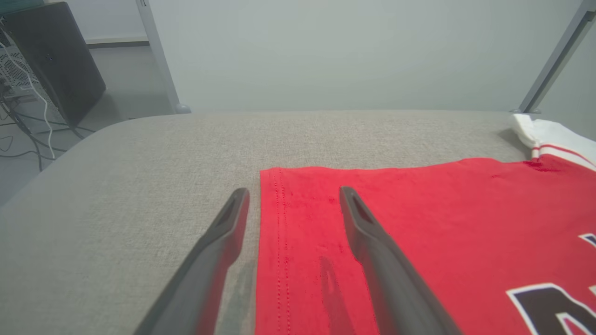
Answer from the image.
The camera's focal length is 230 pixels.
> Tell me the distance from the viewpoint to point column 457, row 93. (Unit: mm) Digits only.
579
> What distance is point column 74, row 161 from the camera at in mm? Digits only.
250
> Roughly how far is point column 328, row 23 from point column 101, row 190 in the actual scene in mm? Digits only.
472
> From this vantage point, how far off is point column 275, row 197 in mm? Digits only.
187
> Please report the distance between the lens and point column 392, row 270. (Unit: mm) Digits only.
65
